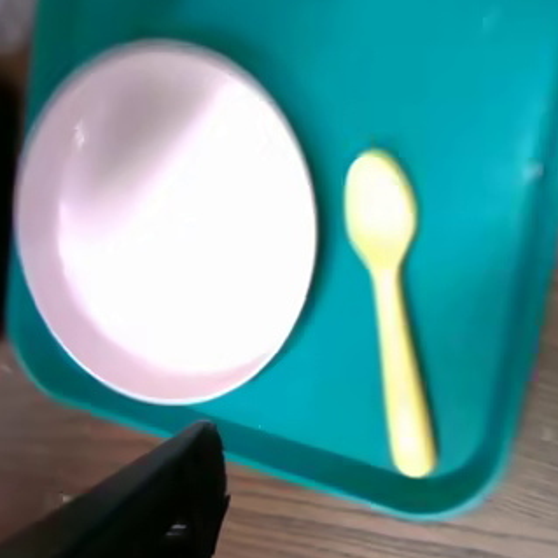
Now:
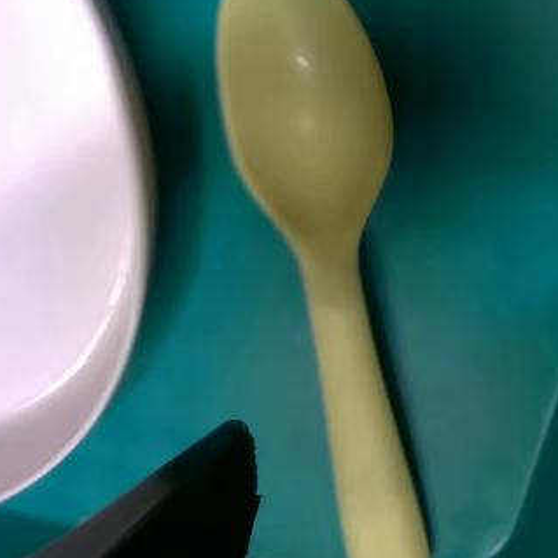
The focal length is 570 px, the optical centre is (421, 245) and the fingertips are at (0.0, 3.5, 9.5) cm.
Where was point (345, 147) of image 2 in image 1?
[395, 224]
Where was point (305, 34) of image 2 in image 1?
[381, 183]
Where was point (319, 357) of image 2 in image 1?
[379, 320]
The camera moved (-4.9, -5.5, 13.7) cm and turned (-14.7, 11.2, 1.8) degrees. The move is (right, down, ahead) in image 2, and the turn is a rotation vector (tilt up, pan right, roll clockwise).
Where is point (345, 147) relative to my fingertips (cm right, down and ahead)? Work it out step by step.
Match in image 1: (395, 224)
Lens distortion: small
Without the rotation = (395, 224) rotated by (14.7, -11.2, -1.8) degrees = (273, 72)
Shift in y = 72 − 147 = -75 px
Pixels from centre = 72 − 245 = -173 px
Depth = (focal length × move down − pixels from centre × move ahead) ÷ shift = (570 × (-5.5) − (-173) × 13.7) ÷ (-75) = (-3135 − (-2370.1)) ÷ (-75) = -764.9 ÷ (-75) = 10.2 cm
Right of the camera = (x − centre x) × depth ÷ focal length = (345 − 421) × 10.2 ÷ 570 = -1.4 cm
Down from the camera = (y − centre y) × depth ÷ focal length = (147 − 245) × 10.2 ÷ 570 = -1.8 cm
Offset = (right, down, depth) − fingertips = (-1.4, -1.8, 10.2) − (0.0, 3.5, 9.5) = (-1.4, -5.3, 0.7) cm
Between the fingers? no
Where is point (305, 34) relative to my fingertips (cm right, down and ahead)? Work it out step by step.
Match in image 1: (381, 183)
Lens distortion: small
Without the rotation = (381, 183) rotated by (14.7, -11.2, -1.8) degrees = (254, 25)
Shift in x = 254 − 305 = -51 px
Pixels from centre = 254 − 421 = -167 px
Depth = (focal length × move right − pixels from centre × move ahead) ÷ shift = (570 × (-4.9) − (-167) × 13.7) ÷ (-51) = (-2793 − (-2287.9)) ÷ (-51) = -505.1 ÷ (-51) = 9.9 cm
Right of the camera = (x − centre x) × depth ÷ focal length = (305 − 421) × 9.9 ÷ 570 = -2.0 cm
Down from the camera = (y − centre y) × depth ÷ focal length = (34 − 245) × 9.9 ÷ 570 = -3.7 cm
Offset = (right, down, depth) − fingertips = (-2.0, -3.7, 9.9) − (0.0, 3.5, 9.5) = (-2.0, -7.2, 0.4) cm
Between the fingers? no
